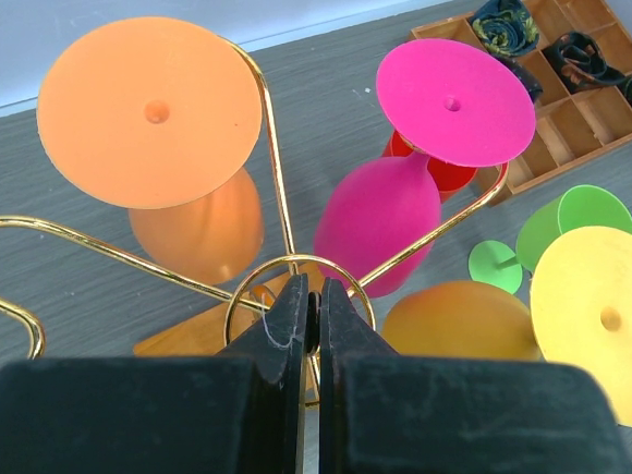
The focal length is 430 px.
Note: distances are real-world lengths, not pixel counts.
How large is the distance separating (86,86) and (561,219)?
443 millimetres

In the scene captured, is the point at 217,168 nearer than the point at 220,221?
Yes

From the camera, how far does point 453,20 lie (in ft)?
1.957

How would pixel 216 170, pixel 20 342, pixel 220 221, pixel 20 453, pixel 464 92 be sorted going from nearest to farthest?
pixel 20 453 < pixel 216 170 < pixel 464 92 < pixel 220 221 < pixel 20 342

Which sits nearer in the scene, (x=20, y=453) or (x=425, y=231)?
(x=20, y=453)

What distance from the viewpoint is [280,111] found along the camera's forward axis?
55.2 centimetres

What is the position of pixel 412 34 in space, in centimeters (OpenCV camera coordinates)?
(13.1, -27.5, 57.5)

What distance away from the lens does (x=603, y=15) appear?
663 millimetres

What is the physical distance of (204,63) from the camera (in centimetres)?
15.3

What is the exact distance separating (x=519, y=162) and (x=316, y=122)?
0.286m

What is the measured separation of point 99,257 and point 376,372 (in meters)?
0.487

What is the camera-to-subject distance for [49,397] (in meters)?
0.033

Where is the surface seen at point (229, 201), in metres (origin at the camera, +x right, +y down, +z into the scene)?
(-0.045, -0.019, 0.224)

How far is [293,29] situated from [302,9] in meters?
0.029

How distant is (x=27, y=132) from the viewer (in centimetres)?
48.4

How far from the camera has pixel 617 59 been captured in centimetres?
65.7

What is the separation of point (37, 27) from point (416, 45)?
427 mm

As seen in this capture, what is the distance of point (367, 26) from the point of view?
0.622 meters

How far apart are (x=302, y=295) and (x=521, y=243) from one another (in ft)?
1.260

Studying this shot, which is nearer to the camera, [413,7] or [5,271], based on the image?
[5,271]

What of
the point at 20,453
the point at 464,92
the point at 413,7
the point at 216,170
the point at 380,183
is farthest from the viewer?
the point at 413,7

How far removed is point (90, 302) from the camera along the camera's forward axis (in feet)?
1.455

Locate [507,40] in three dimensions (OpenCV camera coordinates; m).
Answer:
(0.274, -0.282, 0.606)
